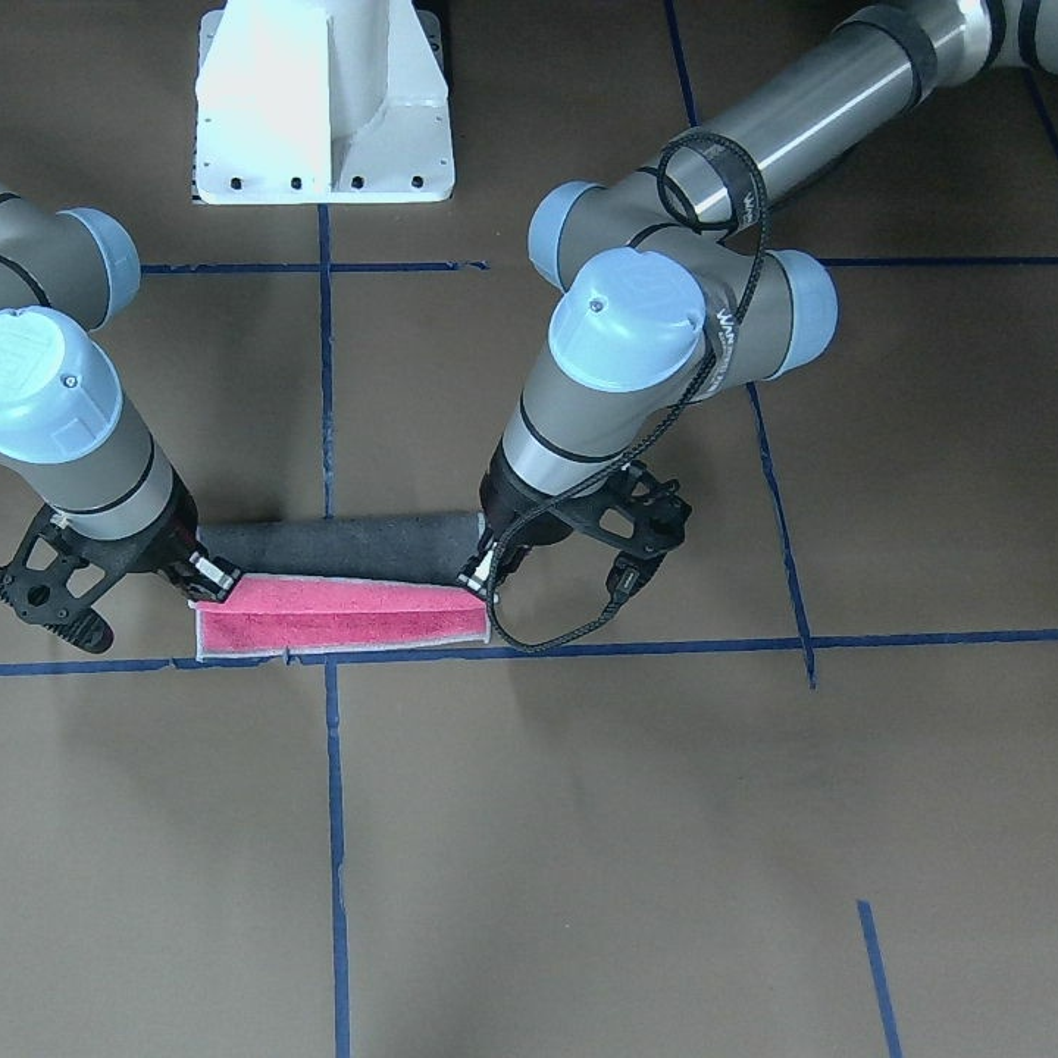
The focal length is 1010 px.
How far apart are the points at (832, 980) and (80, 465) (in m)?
0.64
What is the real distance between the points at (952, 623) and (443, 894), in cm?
49.6
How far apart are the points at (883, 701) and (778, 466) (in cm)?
22.5
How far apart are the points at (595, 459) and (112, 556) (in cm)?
30.7
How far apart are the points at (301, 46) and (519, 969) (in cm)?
81.6
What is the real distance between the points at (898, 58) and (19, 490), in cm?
76.2
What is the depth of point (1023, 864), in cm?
78.6
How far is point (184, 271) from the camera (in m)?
0.98
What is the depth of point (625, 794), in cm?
79.9
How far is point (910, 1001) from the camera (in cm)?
74.3
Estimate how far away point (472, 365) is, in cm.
95.9
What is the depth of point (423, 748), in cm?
80.8
